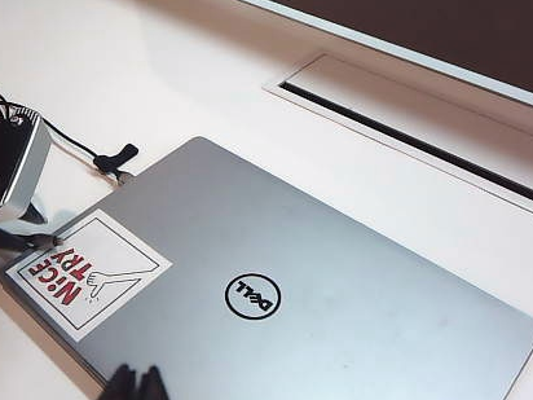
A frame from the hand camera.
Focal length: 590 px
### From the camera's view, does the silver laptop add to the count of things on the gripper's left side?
no

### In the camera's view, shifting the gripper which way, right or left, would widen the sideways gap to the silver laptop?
left

